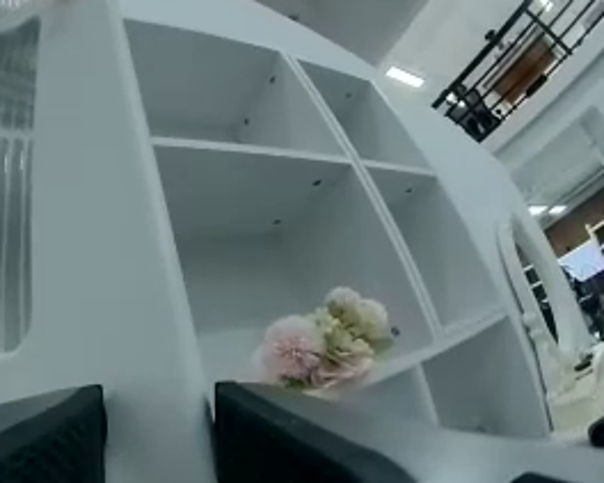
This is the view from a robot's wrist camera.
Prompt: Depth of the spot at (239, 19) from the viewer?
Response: 1372 mm

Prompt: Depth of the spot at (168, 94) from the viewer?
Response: 688 mm

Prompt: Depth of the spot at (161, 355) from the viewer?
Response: 102 mm

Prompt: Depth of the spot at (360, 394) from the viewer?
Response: 744 mm

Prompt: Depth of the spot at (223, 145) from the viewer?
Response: 459 mm

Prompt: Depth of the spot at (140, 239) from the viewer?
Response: 110 mm

